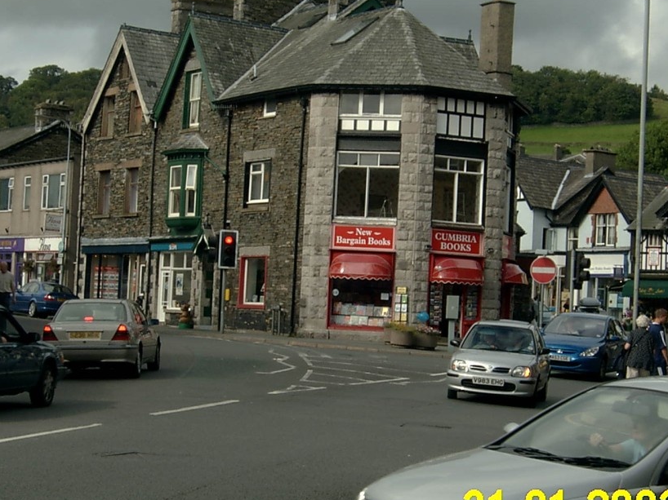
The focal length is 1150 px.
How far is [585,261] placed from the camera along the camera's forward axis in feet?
104

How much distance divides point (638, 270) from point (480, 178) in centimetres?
1130

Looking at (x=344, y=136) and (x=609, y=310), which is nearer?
(x=344, y=136)

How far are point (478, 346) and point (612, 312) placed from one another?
50687 millimetres

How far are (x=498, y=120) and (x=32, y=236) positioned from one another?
31.0m

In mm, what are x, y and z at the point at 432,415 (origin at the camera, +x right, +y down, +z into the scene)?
(1502, 2530, 17548)

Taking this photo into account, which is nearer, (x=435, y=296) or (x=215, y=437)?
(x=215, y=437)

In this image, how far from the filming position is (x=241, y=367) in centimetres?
2554

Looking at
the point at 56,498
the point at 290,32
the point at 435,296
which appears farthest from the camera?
the point at 290,32

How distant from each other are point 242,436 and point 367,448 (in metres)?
1.65

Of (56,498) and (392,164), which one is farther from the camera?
(392,164)

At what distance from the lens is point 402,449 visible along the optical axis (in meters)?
13.4

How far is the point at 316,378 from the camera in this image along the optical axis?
2387cm

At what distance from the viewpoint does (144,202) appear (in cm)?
4997

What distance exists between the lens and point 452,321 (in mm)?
38787

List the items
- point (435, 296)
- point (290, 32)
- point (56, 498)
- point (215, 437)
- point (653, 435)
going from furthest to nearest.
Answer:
point (290, 32), point (435, 296), point (215, 437), point (56, 498), point (653, 435)

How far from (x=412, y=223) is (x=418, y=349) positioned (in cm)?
573

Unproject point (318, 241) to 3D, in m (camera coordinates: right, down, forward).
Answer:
(-0.53, -0.32, 40.64)

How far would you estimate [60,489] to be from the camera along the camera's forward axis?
10.1m

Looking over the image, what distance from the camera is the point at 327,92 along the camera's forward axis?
134 feet

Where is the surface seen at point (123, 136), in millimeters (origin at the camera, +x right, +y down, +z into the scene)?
(-9405, -5076, 51707)

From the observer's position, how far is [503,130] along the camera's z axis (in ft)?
136

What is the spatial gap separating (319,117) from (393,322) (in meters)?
8.08
